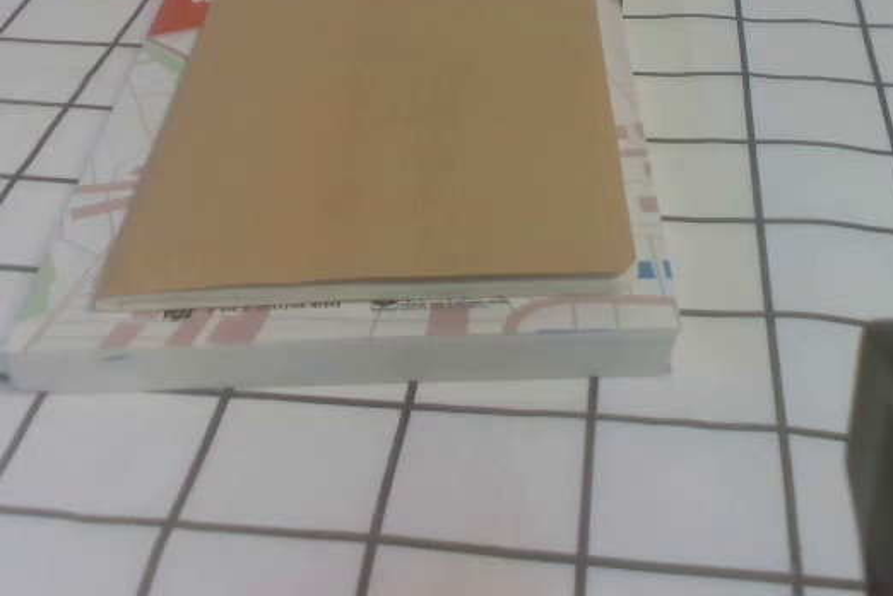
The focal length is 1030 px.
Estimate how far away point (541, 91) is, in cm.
33.5
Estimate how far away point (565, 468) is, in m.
0.257
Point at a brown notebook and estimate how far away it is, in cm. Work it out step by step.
Pixel: (389, 129)
Edges: (169, 113), (608, 95)
Size in pixels = √((608 - 169)² + (113 - 95)²) = 439 px
True size ≈ 14.2 cm
Depth = focal length × true size / size in pixels = 1030 × 14.2 / 439 = 33.3 cm
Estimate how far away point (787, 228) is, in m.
0.323
